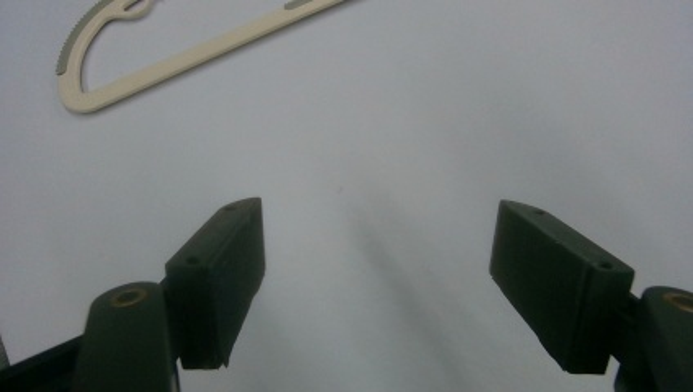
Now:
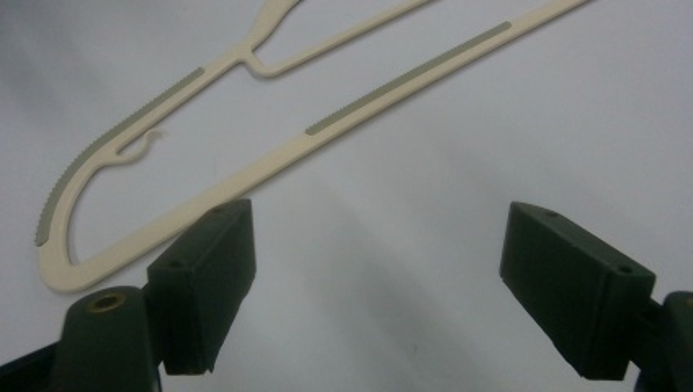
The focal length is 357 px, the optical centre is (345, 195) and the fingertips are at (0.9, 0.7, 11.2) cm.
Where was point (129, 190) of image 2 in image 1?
[133, 41]
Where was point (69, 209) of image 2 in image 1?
[83, 49]
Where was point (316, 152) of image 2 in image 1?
[290, 26]
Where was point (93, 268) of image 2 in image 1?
[100, 96]
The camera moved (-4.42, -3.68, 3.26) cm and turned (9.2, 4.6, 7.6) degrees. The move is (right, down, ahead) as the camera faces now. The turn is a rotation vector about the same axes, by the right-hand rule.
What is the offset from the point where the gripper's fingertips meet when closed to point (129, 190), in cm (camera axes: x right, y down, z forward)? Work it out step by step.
Same point in image 1: (133, 41)
Lens distortion: small
Corrected for the turn = (133, 41) rotated by (-9.2, -4.6, -7.6) degrees = (89, 129)
Disparity in y = 129 - 190 = -61 px
Pixels from centre = 129 - 195 = -66 px
Depth = (focal length * move down - pixels from centre * move ahead) / disparity = (357 * (-3.68) - (-66) * 3.26) / (-61) = (-1313.76 - (-215.16)) / (-61) = -1098.6 / (-61) = 18.0 cm
Right of the camera = (x - centre x) * depth / focal length = (129 - 345) * 18.0 / 357 = -10.9 cm
Down from the camera = (y - centre y) * depth / focal length = (190 - 195) * 18.0 / 357 = -0.3 cm
From the fingertips = (right, down, depth) - fingertips = (-10.9, -0.3, 18.0) - (0.9, 0.7, 11.2) = (-11.8, -1.0, 6.8) cm
Between the fingers? no
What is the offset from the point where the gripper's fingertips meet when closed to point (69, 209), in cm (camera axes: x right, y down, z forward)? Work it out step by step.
Same point in image 1: (83, 49)
Lens distortion: small
Corrected for the turn = (83, 49) rotated by (-9.2, -4.6, -7.6) degrees = (35, 143)
Disparity in y = 143 - 209 = -66 px
Pixels from centre = 143 - 195 = -52 px
Depth = (focal length * move down - pixels from centre * move ahead) / disparity = (357 * (-3.68) - (-52) * 3.26) / (-66) = (-1313.76 - (-169.52)) / (-66) = -1144.24 / (-66) = 17.3 cm
Right of the camera ≈ -13.6 cm
Down from the camera ≈ 0.7 cm
From the fingertips = (right, down, depth) - fingertips = (-13.6, 0.7, 17.3) - (0.9, 0.7, 11.2) = (-14.5, 0.0, 6.1) cm
Between the fingers? no
